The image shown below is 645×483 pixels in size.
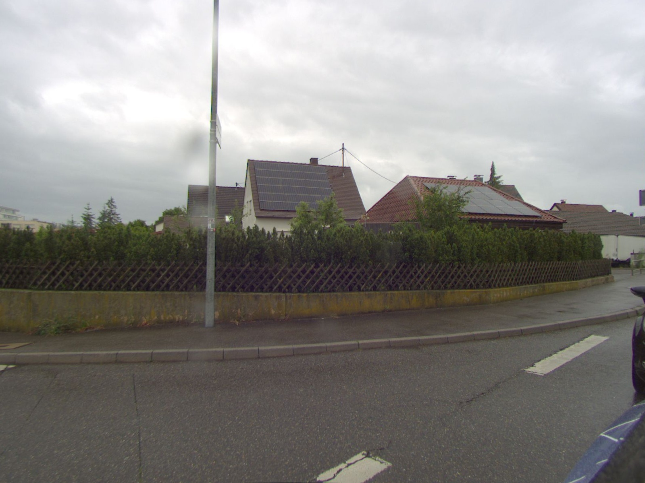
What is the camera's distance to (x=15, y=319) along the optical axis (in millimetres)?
7423

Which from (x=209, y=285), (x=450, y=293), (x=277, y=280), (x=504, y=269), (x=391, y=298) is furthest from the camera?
(x=504, y=269)

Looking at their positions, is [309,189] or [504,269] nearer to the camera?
[504,269]

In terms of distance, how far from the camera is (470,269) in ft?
31.4

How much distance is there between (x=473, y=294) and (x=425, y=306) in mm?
1307

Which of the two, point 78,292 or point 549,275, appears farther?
point 549,275

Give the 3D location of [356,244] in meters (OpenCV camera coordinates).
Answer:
(0.71, 0.06, 8.50)

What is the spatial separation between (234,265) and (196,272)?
29.7 inches

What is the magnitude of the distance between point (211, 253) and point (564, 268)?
34.2ft

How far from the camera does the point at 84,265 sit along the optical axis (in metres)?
7.48

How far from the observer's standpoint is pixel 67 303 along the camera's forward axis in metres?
7.41

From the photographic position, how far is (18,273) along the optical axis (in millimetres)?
7580

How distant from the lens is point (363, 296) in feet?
27.4

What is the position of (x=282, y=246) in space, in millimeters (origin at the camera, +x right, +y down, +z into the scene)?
(-831, 107, 8195)

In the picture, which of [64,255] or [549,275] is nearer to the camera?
[64,255]

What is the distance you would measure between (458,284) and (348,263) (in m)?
3.11

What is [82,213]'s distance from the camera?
37294 millimetres

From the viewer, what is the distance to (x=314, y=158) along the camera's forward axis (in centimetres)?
3535

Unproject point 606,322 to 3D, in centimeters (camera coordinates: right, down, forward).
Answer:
(538, 148, 808)

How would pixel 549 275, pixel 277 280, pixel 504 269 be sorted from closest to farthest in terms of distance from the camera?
pixel 277 280 < pixel 504 269 < pixel 549 275

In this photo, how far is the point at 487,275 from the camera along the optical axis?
9811 mm

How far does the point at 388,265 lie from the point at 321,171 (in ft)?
87.3

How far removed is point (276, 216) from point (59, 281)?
22524 millimetres
